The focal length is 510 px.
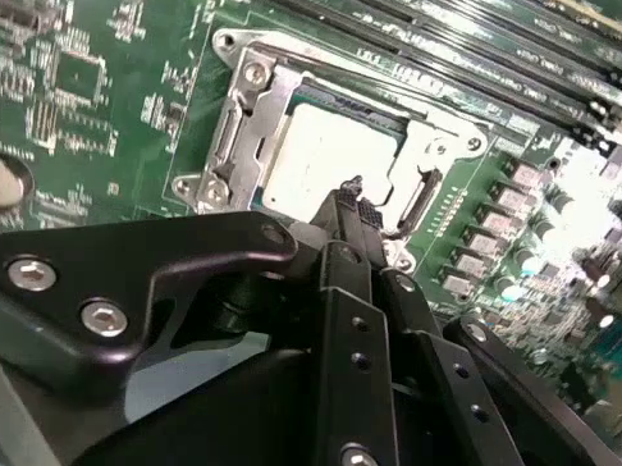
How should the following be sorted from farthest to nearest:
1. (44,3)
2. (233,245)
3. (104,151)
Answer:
(104,151) → (44,3) → (233,245)

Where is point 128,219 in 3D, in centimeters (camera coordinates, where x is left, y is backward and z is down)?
(7.3, -20.2, -0.5)

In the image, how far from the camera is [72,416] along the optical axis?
0.068 meters

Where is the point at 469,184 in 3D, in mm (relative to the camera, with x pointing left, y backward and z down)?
(-60, -194, -18)

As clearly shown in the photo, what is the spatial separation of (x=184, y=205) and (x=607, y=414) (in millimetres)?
202

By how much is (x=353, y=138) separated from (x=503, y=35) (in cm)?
5.9

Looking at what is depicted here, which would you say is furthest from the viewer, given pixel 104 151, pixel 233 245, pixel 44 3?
pixel 104 151

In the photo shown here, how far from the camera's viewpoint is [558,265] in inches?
8.31

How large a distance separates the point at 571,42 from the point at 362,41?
0.225ft

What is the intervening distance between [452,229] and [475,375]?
113 millimetres

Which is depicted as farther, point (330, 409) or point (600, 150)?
point (600, 150)

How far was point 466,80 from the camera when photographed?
174 mm

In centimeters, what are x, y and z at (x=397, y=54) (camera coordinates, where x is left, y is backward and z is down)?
(-2.9, -16.9, -5.9)

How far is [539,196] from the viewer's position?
7.72 inches

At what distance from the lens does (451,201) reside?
0.197 meters

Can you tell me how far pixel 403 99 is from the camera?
177 millimetres

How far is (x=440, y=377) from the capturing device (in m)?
0.092

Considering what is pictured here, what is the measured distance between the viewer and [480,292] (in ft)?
0.714

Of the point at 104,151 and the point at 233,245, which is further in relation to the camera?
the point at 104,151

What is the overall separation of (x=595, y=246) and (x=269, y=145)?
139mm

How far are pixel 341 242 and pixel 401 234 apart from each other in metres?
0.075

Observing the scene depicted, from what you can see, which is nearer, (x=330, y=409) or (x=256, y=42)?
(x=330, y=409)

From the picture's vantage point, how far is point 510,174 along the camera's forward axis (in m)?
0.186
